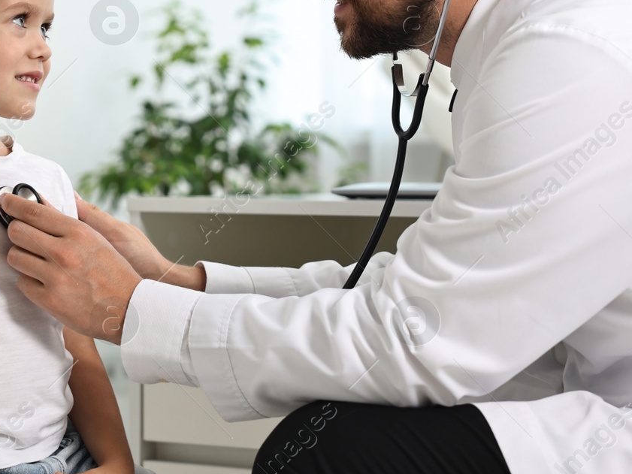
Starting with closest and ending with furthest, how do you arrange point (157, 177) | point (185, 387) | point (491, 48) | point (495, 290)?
point (495, 290) < point (491, 48) < point (185, 387) < point (157, 177)

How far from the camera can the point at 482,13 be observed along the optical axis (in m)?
1.04

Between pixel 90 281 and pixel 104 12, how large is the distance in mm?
1947

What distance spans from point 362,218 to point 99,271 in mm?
611

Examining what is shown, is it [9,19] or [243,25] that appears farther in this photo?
[243,25]

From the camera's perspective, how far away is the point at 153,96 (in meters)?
2.90

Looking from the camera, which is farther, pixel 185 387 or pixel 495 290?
pixel 185 387

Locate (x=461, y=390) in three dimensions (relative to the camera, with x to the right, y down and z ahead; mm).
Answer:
(124, 131, 838)

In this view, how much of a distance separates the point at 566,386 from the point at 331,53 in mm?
1940

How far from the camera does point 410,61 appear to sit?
1.54 meters

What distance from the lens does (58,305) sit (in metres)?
0.84

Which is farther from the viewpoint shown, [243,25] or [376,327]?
[243,25]

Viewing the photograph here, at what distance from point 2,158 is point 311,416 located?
0.38m

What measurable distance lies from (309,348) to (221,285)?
312mm

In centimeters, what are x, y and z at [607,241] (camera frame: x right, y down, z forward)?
(25, 0, 82)

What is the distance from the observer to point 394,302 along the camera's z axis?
32.9 inches

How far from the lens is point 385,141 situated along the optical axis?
2.75m

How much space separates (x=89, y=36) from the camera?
2637 millimetres

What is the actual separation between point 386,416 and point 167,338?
215 mm

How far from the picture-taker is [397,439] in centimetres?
83

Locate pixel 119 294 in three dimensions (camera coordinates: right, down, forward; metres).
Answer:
(-0.19, 0.05, 0.90)

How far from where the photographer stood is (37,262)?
0.84 metres

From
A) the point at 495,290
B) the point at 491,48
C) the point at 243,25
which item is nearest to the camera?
the point at 495,290
